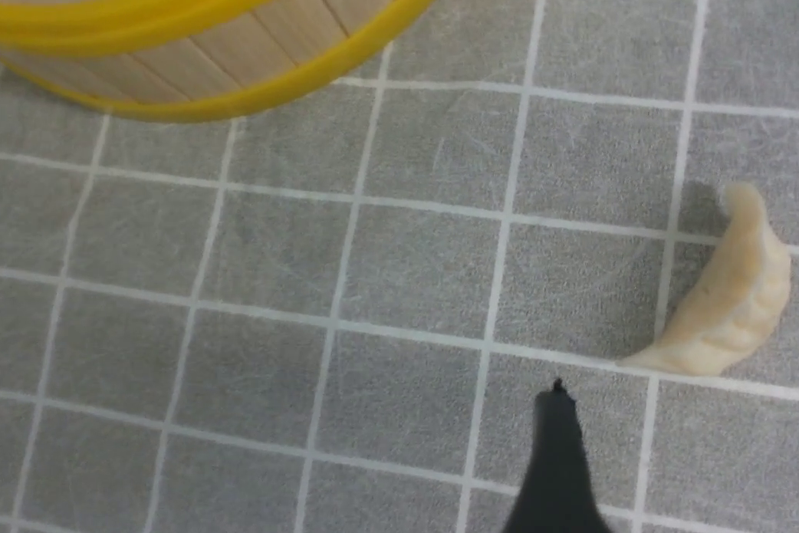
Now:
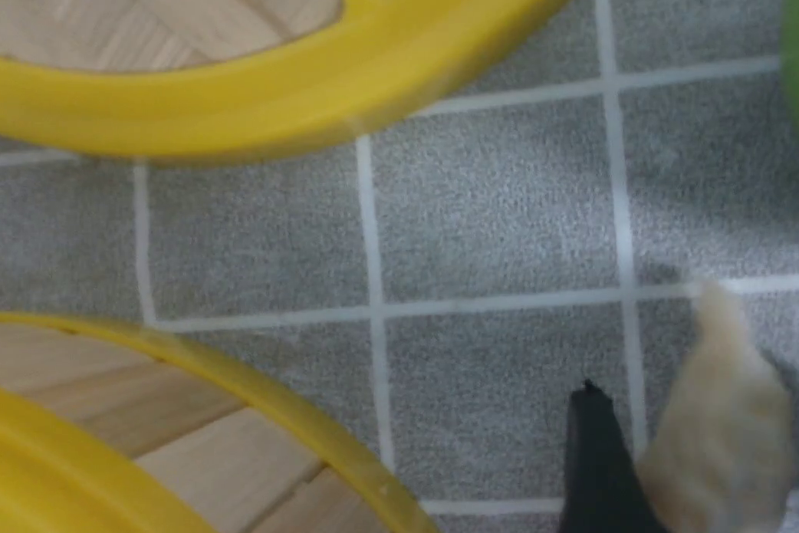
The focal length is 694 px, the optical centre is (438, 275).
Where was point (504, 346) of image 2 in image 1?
out of view
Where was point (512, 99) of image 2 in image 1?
out of view
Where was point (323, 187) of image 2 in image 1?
out of view
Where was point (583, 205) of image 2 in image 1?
out of view
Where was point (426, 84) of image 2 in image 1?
out of view
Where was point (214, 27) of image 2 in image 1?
out of view
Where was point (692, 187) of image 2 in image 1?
out of view
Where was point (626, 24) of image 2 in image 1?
out of view
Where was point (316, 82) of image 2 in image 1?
out of view
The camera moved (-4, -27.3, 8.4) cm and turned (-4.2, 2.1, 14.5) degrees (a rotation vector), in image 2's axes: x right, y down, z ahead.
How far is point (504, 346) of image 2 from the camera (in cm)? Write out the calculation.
In image 1: out of view, so can't triangulate
Depth by eye ~ 13.6 cm
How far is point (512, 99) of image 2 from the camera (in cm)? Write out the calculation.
In image 1: out of view, so can't triangulate
Depth by eye ~ 13.6 cm
